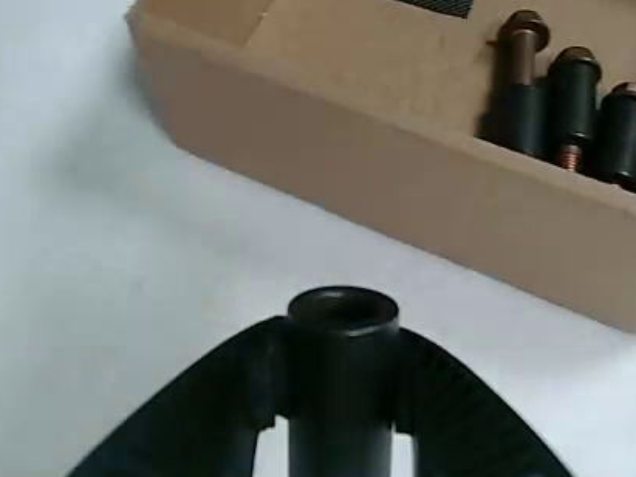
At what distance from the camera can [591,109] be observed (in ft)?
0.836

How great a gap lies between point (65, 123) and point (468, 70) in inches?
6.28

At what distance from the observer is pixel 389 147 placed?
0.668 feet

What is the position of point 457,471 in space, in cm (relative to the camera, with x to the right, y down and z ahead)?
(1.8, 3.1, 9.1)

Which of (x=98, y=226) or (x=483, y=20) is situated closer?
(x=98, y=226)

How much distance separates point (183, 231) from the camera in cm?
25.2

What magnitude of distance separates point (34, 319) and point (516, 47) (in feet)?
0.666

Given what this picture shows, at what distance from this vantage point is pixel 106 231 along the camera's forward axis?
9.93 inches

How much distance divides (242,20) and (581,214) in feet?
0.521

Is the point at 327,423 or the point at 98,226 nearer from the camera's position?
the point at 327,423

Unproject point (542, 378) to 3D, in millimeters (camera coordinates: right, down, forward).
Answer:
(73, 46, 224)

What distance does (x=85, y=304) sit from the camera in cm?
23.9

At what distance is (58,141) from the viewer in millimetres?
271

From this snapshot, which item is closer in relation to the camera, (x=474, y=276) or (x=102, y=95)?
(x=474, y=276)

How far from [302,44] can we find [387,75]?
3.8 centimetres

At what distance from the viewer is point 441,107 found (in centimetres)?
27.4

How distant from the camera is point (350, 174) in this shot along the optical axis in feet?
0.745

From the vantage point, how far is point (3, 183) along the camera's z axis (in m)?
0.262

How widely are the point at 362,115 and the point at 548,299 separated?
0.096 metres

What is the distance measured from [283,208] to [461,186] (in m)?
0.076

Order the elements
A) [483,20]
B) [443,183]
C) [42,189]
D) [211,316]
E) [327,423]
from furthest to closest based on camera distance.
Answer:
1. [483,20]
2. [42,189]
3. [211,316]
4. [443,183]
5. [327,423]

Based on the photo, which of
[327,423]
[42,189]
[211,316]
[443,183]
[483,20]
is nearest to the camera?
[327,423]

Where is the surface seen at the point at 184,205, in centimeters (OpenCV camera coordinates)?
(-4.8, -1.2, 25.7)
